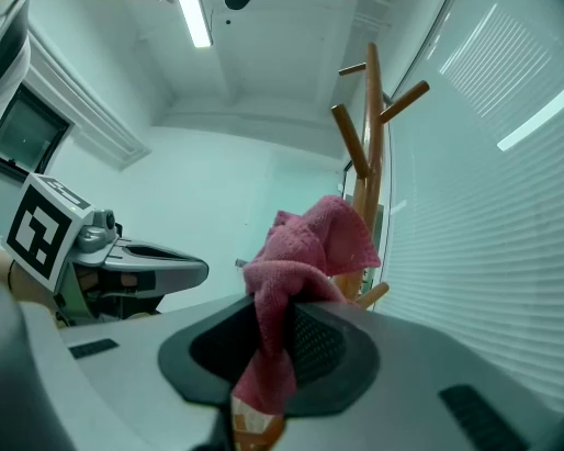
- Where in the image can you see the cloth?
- (309, 252)
